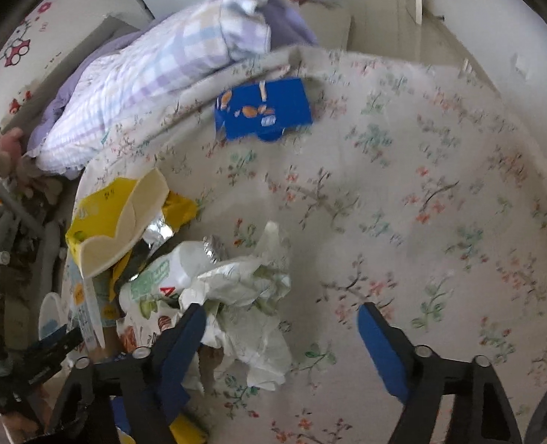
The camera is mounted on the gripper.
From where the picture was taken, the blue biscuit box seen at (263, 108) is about 9 inches away.
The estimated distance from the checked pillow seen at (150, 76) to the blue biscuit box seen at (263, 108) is 6 inches.
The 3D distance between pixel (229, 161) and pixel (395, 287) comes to 7 inches.
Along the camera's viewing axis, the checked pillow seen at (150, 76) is 9 inches out.
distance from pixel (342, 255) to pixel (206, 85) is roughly 9 inches
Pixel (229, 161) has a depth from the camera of 9 inches.
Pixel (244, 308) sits 5 inches from the camera.
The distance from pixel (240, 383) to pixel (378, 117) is 11 inches.
